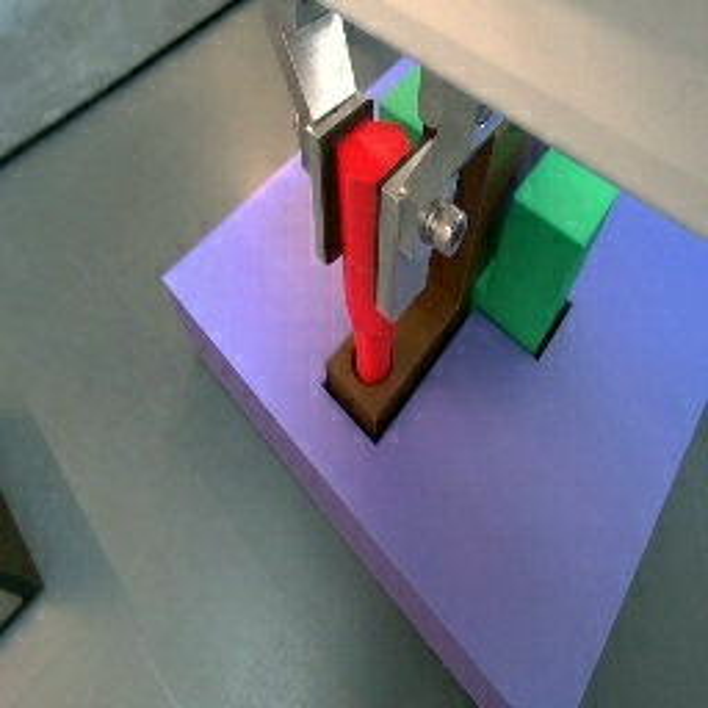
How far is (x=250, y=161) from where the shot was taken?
34.5cm

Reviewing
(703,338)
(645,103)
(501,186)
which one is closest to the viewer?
(645,103)

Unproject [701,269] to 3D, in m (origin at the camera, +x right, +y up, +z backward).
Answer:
(0.181, 0.032, -0.217)

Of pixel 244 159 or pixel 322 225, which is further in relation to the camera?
pixel 244 159

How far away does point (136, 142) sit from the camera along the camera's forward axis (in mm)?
360

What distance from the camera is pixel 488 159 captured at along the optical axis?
0.15m

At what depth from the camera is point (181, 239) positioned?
31.4cm

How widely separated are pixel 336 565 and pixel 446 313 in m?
0.11

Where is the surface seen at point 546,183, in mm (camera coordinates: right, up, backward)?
(79, 50, -168)

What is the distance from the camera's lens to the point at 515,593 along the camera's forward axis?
160 millimetres

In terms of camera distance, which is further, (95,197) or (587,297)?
(95,197)

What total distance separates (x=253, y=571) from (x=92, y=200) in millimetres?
257

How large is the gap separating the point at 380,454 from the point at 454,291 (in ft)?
0.22

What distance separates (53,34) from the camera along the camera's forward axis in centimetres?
36.8

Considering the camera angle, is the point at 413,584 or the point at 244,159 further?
the point at 244,159

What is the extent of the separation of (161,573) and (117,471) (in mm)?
55

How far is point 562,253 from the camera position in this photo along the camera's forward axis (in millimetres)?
163

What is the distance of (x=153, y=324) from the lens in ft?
0.93

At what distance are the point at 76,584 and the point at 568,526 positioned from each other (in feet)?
0.77

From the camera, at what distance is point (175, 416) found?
25.6 cm

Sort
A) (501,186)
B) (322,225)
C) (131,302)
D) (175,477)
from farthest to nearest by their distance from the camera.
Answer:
(131,302)
(175,477)
(501,186)
(322,225)

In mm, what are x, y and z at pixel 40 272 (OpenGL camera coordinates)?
(-219, 44, -306)

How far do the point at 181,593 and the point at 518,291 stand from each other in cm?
19.5
